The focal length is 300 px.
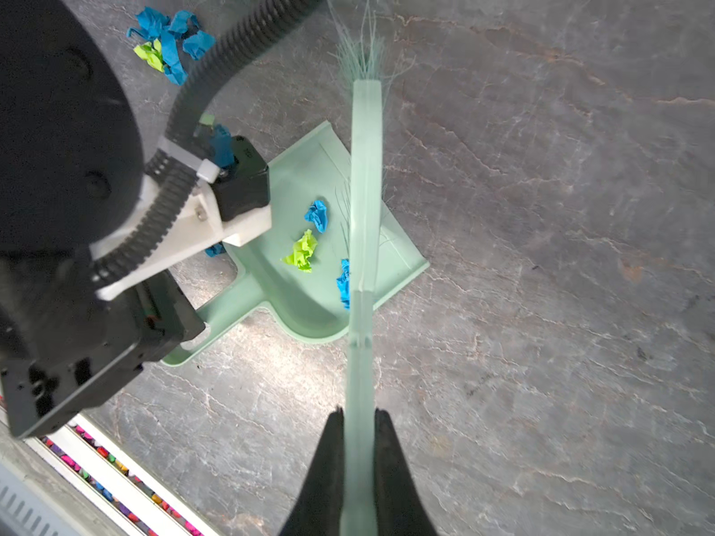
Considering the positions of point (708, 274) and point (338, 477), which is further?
point (708, 274)

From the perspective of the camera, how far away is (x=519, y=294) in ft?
0.850

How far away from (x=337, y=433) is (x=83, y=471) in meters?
0.375

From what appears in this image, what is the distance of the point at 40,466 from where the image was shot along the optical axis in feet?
0.987

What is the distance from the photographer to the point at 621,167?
0.249 meters

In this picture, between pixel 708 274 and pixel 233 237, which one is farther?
pixel 708 274

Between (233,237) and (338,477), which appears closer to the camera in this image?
(338,477)

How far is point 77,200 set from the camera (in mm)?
68

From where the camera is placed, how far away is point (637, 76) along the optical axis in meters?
0.245

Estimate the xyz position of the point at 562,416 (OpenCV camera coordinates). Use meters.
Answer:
(0.174, 0.118, 0.261)

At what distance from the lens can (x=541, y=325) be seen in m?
0.259

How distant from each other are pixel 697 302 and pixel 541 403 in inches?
5.81

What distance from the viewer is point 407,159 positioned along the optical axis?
0.261 metres

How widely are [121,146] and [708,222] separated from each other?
38.8cm

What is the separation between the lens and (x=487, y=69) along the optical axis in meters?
0.253

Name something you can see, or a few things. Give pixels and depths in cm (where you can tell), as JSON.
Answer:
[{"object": "dustpan", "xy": [307, 297], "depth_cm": 27.2}, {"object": "brush", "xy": [365, 186]}, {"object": "table", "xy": [572, 232], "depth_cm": 25.4}]

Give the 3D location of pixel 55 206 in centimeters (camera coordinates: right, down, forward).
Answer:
(-6.4, -1.2, 6.3)

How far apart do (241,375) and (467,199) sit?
25.1 cm
